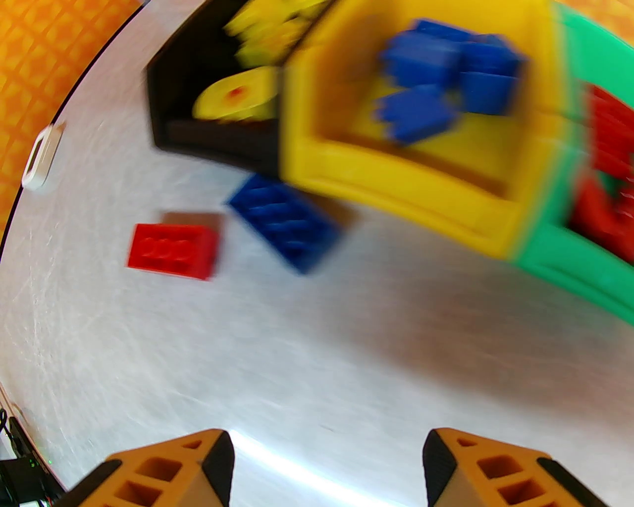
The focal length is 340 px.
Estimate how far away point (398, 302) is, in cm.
17.8
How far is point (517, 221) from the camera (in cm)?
12.4
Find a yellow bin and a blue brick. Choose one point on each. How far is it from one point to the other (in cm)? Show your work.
Yellow bin: at (338, 154), depth: about 15.3 cm
Blue brick: at (278, 212), depth: about 18.5 cm
Gap across the image: about 3.9 cm
Depth gap = 18.5 - 15.3 = 3.2 cm
Straight-line distance = sqrt(gap across the image^2 + depth gap^2) = sqrt(3.9^2 + 3.2^2) = 5.0 cm
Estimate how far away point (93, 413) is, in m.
0.219
